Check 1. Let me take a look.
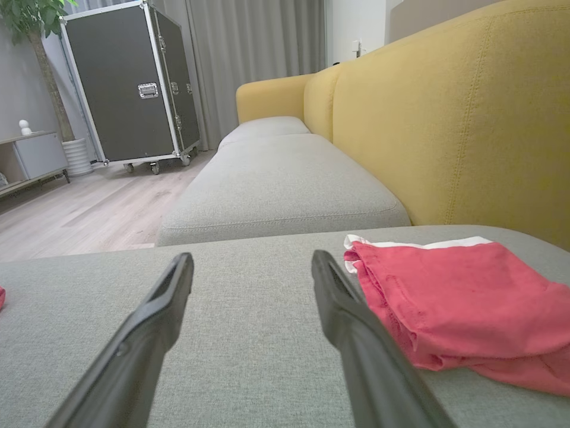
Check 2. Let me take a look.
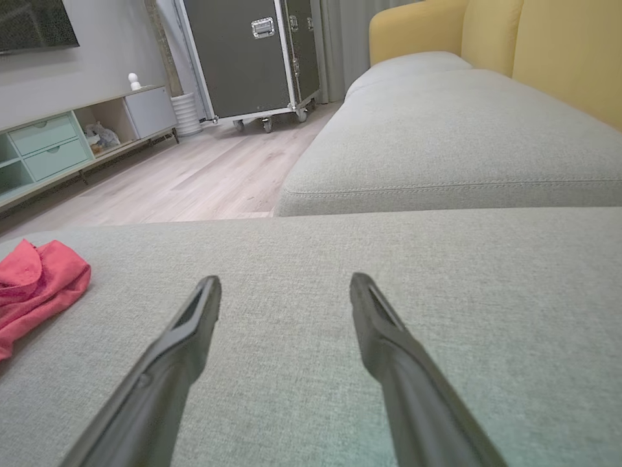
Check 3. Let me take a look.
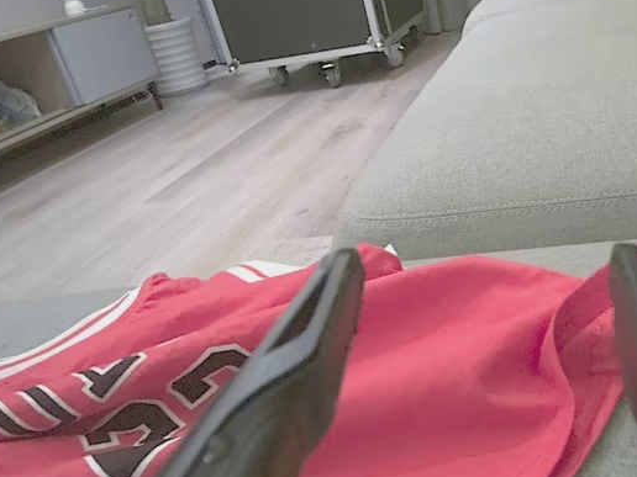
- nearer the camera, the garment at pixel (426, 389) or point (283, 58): the garment at pixel (426, 389)
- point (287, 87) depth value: 10 ft
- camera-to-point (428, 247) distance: 2 ft
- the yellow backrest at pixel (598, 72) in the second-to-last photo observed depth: 2 ft
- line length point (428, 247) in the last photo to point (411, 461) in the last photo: 1 ft
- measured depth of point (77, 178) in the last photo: 8 ft
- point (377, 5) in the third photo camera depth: 8 ft
